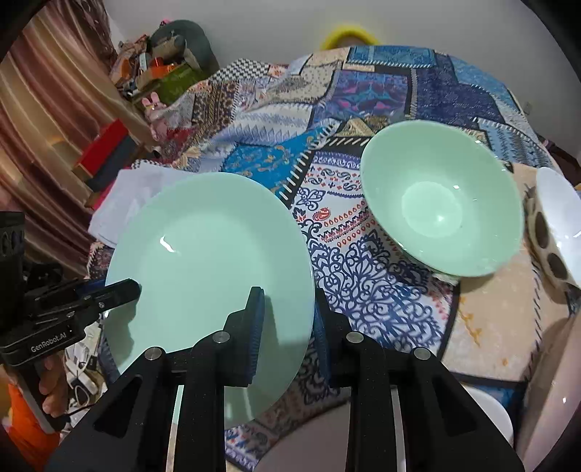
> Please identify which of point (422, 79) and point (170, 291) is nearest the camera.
point (170, 291)
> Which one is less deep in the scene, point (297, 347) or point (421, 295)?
point (297, 347)
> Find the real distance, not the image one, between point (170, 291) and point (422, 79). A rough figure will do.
59 cm
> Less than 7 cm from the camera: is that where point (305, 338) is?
no
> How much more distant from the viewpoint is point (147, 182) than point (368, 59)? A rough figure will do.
11 cm
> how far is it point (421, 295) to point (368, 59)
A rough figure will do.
58 cm
